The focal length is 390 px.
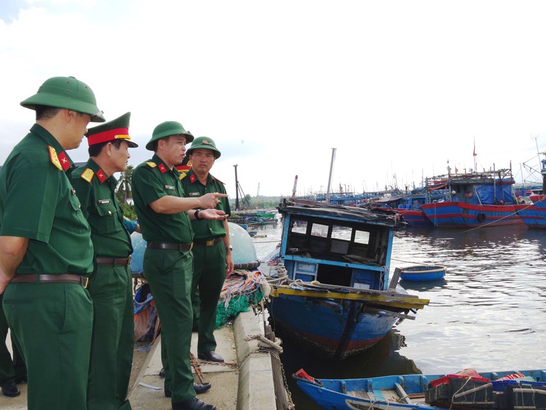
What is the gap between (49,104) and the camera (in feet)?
6.07

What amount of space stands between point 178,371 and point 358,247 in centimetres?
773

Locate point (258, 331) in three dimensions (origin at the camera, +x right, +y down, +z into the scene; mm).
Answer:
(-165, 1471, 4576)

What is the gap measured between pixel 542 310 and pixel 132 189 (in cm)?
1255

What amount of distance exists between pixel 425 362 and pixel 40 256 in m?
8.50

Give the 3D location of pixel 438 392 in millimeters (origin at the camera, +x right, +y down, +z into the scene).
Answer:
(2065, 2334, 4858)

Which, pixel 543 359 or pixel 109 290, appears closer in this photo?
pixel 109 290

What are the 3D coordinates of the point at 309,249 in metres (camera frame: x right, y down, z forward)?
(0.94, 1.15, 10.01)

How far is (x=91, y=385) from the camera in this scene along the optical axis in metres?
2.43

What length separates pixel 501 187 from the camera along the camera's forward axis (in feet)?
129

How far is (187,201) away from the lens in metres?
2.77

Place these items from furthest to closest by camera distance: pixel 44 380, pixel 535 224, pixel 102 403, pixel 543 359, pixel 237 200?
pixel 237 200
pixel 535 224
pixel 543 359
pixel 102 403
pixel 44 380

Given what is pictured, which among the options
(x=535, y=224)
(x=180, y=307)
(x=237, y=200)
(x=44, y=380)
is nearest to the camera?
(x=44, y=380)

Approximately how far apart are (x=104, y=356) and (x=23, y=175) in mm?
1311

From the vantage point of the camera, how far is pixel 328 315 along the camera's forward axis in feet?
23.5

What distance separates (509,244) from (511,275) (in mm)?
10325

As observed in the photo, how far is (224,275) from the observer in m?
3.86

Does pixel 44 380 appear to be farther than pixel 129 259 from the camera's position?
No

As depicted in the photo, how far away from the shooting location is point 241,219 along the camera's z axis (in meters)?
45.9

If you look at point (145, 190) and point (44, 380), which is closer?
point (44, 380)

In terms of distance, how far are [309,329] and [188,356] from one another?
16.5ft

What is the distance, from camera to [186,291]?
299cm

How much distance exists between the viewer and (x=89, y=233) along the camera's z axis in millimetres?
2051
